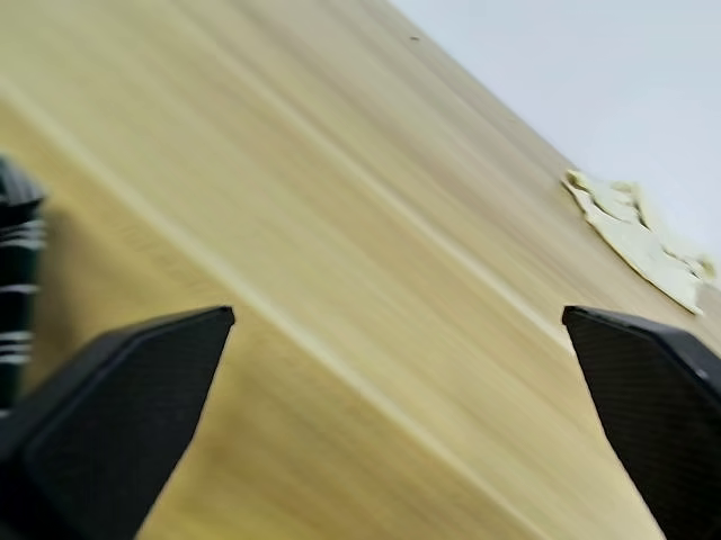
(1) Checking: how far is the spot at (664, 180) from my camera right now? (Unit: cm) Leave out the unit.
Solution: 48
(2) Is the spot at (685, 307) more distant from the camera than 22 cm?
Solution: yes
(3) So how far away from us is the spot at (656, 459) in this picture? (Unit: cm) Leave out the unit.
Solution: 6
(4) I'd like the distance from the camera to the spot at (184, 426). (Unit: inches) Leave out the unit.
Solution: 3
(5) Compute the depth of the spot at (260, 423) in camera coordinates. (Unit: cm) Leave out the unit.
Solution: 11
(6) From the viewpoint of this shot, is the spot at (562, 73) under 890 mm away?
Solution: yes
